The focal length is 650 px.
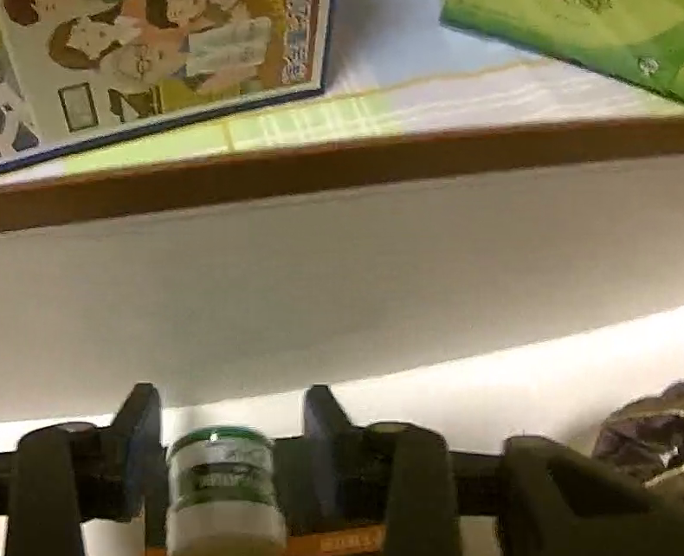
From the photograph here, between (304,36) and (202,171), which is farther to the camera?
(304,36)

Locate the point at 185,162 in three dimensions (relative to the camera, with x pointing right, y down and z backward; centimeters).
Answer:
(-2.8, -2.1, -11.1)

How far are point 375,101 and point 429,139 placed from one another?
176 millimetres

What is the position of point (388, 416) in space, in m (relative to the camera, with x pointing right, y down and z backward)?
(0.016, 0.045, -0.210)

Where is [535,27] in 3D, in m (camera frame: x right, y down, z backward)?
(0.103, -0.125, -0.303)

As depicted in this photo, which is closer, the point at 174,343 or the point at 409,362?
the point at 174,343

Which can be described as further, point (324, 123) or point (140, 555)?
point (324, 123)

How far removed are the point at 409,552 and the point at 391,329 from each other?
116mm

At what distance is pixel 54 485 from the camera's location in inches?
3.05

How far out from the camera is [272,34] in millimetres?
240

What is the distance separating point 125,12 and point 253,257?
0.405 feet

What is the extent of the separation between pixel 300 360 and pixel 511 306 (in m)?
0.065

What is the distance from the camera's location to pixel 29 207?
0.107m

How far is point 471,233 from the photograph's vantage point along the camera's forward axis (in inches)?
5.84

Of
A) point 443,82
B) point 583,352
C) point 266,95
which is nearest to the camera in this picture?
point 583,352

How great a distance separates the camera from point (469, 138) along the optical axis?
12.2 centimetres

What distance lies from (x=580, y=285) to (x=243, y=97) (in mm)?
158

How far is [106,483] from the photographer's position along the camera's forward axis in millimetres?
96

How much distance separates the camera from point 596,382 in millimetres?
226

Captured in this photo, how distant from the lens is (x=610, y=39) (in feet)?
0.965

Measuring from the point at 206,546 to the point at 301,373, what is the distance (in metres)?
0.063

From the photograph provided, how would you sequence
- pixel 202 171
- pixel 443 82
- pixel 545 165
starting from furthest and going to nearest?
pixel 443 82 > pixel 545 165 > pixel 202 171

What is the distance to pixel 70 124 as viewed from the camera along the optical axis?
23.5 cm
